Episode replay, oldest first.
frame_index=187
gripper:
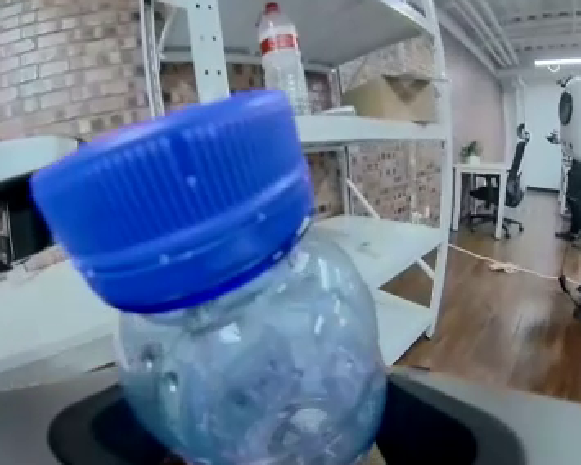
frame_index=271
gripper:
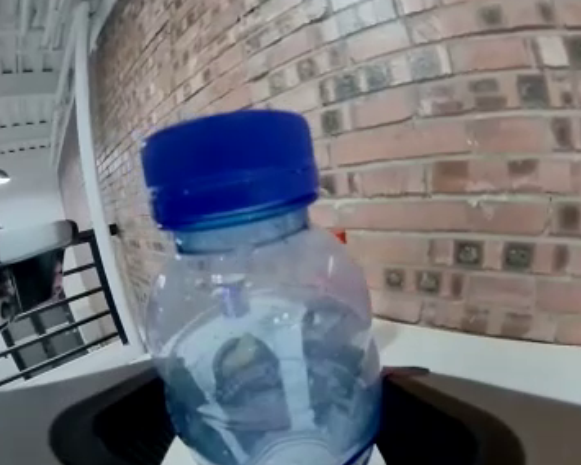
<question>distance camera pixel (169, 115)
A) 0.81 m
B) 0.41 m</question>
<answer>A</answer>
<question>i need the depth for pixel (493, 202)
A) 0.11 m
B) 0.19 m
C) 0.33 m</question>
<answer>C</answer>
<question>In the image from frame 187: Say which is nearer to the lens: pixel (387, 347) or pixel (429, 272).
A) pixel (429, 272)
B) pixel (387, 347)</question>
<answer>B</answer>
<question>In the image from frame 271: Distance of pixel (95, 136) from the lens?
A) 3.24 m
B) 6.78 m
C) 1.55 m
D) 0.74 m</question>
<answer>C</answer>
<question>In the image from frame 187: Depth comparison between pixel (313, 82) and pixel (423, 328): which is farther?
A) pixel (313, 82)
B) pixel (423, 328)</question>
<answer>A</answer>
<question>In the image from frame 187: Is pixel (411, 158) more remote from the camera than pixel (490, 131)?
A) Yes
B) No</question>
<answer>B</answer>
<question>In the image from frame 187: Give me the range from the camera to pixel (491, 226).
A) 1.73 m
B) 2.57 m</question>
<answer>B</answer>
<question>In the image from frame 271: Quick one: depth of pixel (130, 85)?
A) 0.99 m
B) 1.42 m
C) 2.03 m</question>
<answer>A</answer>
